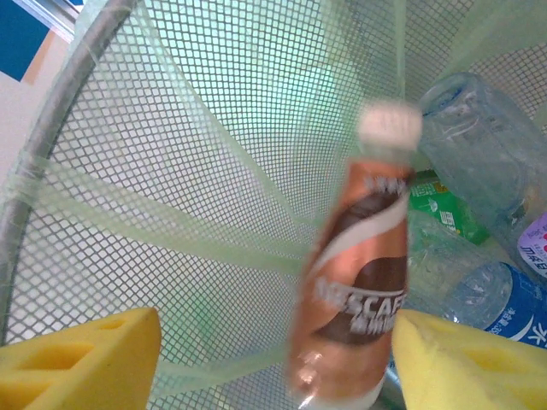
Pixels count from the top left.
Input: what's the real distance pixel (26, 61) to pixel (100, 241)
(Unit: inches) Answer in a sentence.
Output: They're about 21.8 inches apart.
Input: Please tell me the depth of pixel (26, 61) as seen from the camera. (Unit: inches) Tell me briefly.
Output: 20.4 inches.
Input: Determine the distance from pixel (194, 173) to pixel (414, 363). (Unit: inches) Answer in a sentence.
Output: My estimate is 4.8 inches.
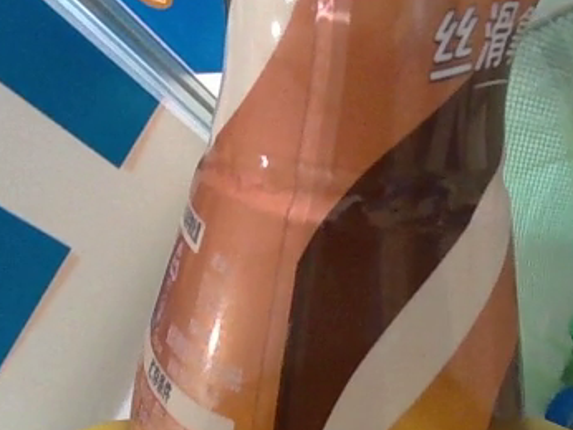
Input: what's the real distance pixel (288, 38) to pixel (32, 224)
(Unit: inches) Answer in a sentence.
Output: They're about 27.9 inches apart.
Input: Please tell me the depth of pixel (17, 32) as seen from the camera. (Unit: inches) Tell me briefly.
Output: 26.7 inches.
Input: Determine the distance from pixel (201, 68) to pixel (17, 32). (Unit: inches) Answer in a sentence.
Output: My estimate is 7.9 inches.
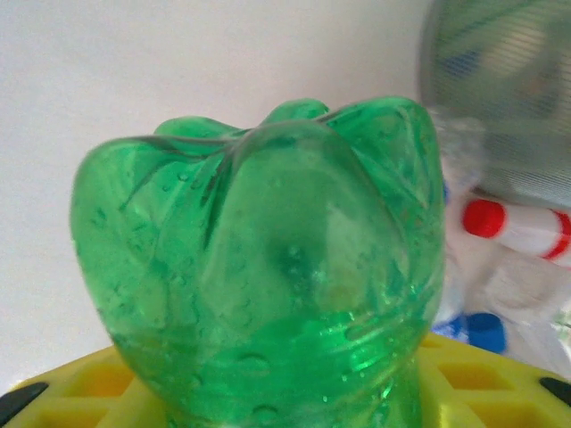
Input: what's the real distance pixel (285, 338) to pixel (397, 30)
(Unit: inches) Answer in a sentence.
Output: They're about 10.5 inches apart.
Input: Please tell me the depth of pixel (524, 156) as seen from the camera. (Unit: inches) Tell me briefly.
Output: 8.6 inches.
Input: Determine the distance from pixel (524, 156) to pixel (237, 73). (Unit: inches) Answer in a sentence.
Output: My estimate is 7.4 inches.
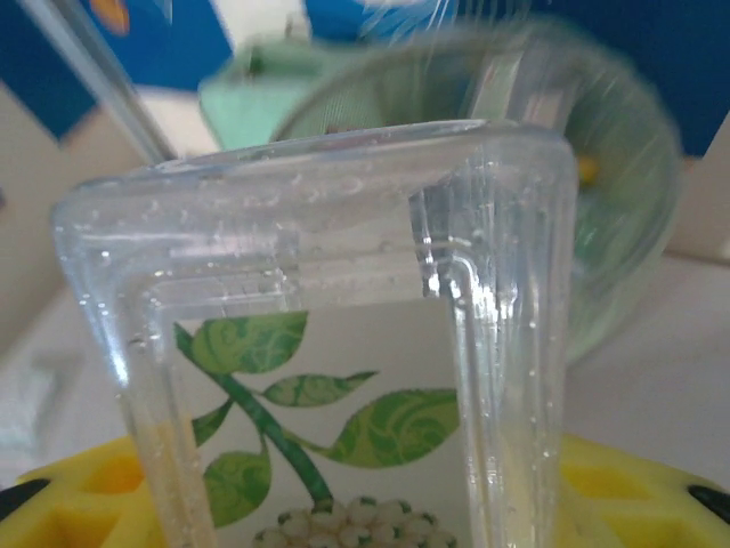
Input: what's the real distance pixel (676, 54) to pixel (587, 77)
(Unit: inches) Answer in a sentence.
Output: They're about 5.5 inches apart.
Input: Please tell me the depth of pixel (587, 77) as seen from the camera. (Unit: inches) Tell me briefly.
Output: 11.9 inches.
Input: Determine the distance from pixel (41, 376) to pixel (353, 83). (Unit: inches) Answer in a sentence.
Output: My estimate is 22.3 inches.
